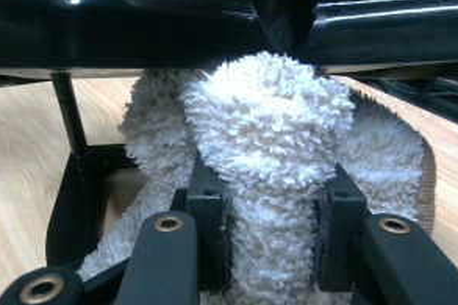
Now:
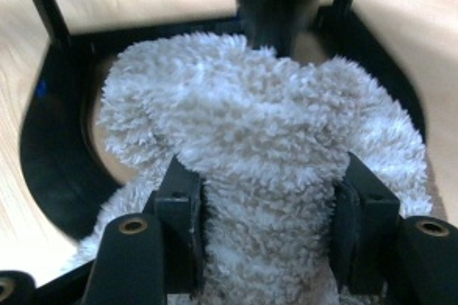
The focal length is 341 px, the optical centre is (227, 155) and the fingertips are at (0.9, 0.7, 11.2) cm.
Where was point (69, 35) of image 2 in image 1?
[87, 146]
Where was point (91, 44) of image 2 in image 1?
[104, 161]
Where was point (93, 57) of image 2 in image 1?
[104, 171]
